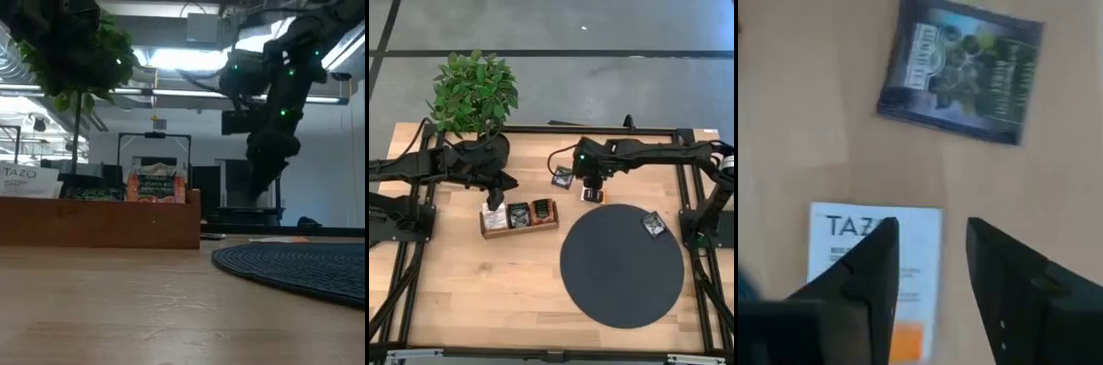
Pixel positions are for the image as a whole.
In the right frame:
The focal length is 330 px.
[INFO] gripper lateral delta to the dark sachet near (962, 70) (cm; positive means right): +2.3
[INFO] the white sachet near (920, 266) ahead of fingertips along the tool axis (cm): 5.1
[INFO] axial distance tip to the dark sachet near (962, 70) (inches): 3.2
